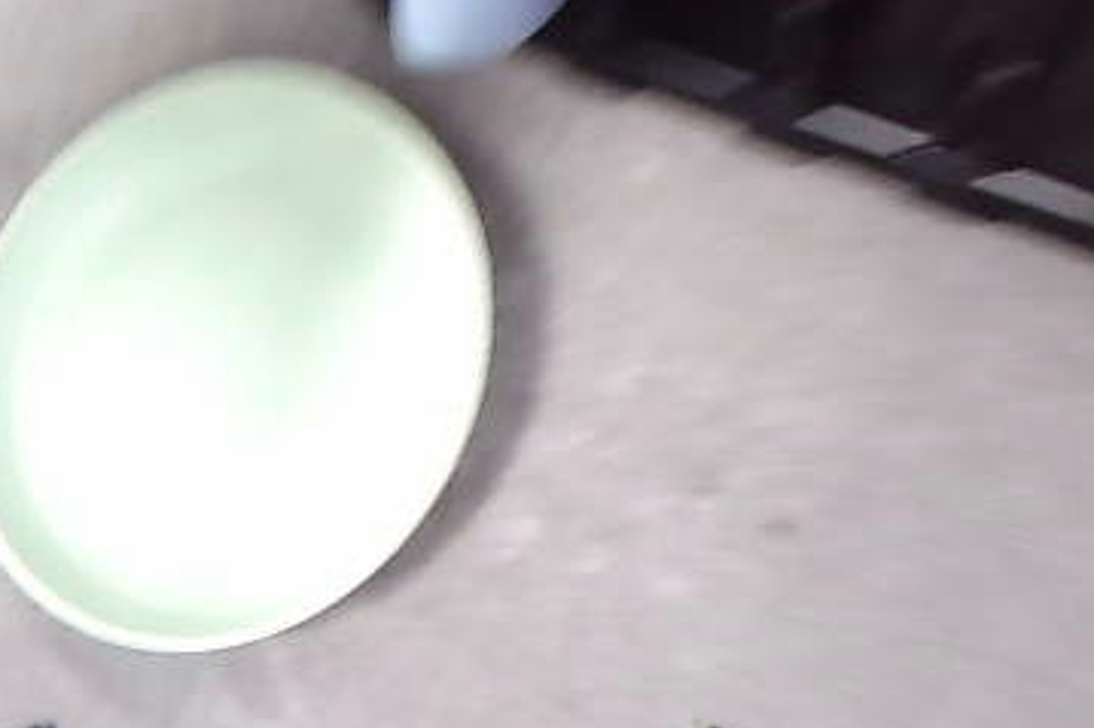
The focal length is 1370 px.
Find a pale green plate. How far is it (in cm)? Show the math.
Position in the image: (223, 364)
Endpoints: (86, 631), (358, 86)
Size in the image = √((358 - 86)² + (631 - 86)²) = 609 px
Real size ≈ 20.1 cm
Distance from the camera = focal length · real size / size in the image = 1370 · 20.1 / 609 = 45.2 cm
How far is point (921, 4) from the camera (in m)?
0.398
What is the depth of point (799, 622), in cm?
38.7
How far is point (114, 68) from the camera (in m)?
0.527
